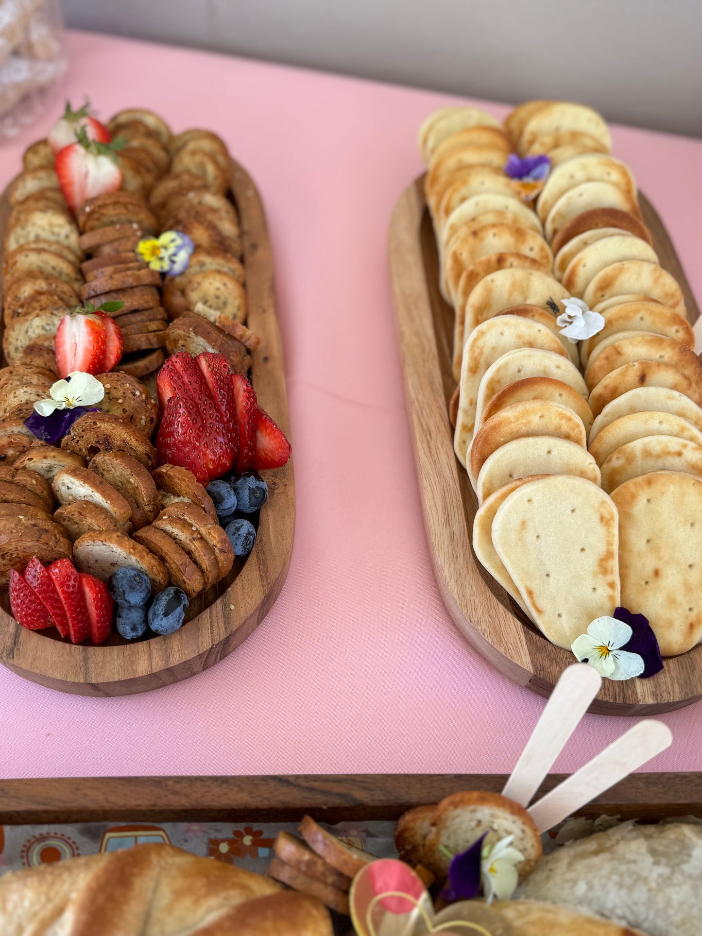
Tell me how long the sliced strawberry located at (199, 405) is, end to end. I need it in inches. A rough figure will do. 2 inches.
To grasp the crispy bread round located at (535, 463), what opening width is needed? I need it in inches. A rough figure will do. 2 inches.
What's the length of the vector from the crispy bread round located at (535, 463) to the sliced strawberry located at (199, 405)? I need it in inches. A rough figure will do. 5 inches.
